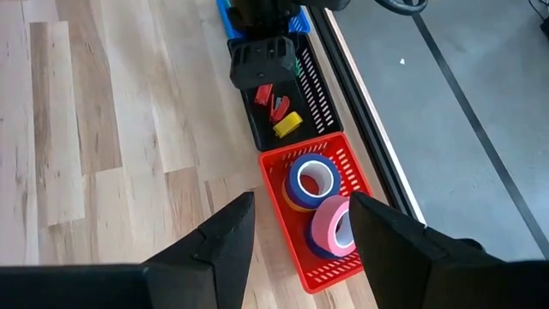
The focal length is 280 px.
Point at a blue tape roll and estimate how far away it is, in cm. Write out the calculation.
Position in the image: (313, 166)
Edge pixels: (288, 196), (334, 163)
Size in pixels = sqrt((334 - 288)^2 + (196 - 163)^2) = 57 px
True size ≈ 6.7 cm
Depth = focal length * true size / size in pixels = 280 * 6.7 / 57 = 32.9 cm
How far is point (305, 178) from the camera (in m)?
0.37
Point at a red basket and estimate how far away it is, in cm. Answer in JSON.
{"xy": [322, 273], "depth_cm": 30.6}
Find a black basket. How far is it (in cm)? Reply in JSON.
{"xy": [305, 90], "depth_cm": 39.9}
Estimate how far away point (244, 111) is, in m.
0.39
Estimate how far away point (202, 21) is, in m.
0.43
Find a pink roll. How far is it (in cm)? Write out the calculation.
Position in the image: (332, 239)
Edge pixels: (327, 198), (335, 255)
Size in pixels = sqrt((335 - 327)^2 + (255 - 198)^2) = 58 px
True size ≈ 5.9 cm
Depth = focal length * true size / size in pixels = 280 * 5.9 / 58 = 28.5 cm
